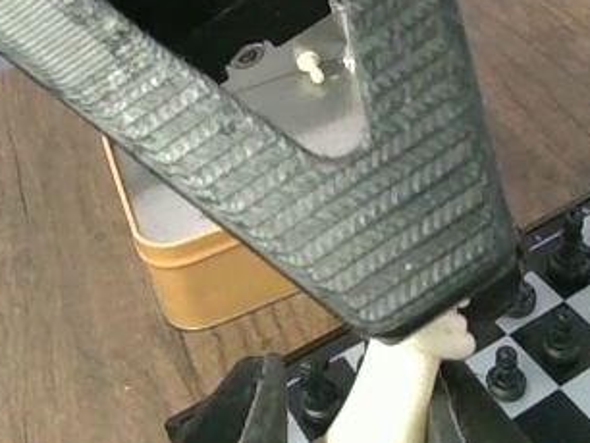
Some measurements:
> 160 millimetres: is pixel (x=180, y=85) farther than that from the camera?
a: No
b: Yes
a
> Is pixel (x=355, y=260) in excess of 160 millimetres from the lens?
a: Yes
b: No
b
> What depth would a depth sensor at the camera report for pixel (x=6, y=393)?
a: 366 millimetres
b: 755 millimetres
a
